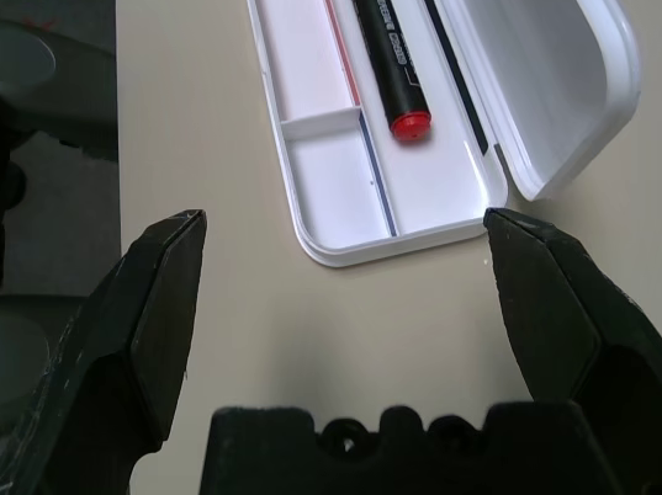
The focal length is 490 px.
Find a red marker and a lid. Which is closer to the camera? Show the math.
Red marker: pixel (404, 104), depth ≈ 21.0 cm
Lid: pixel (535, 24), depth ≈ 14.9 cm
Depths: 14.9 < 21.0
Answer: lid
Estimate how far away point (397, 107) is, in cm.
21.1
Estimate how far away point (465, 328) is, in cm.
18.7
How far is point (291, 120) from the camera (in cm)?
21.3
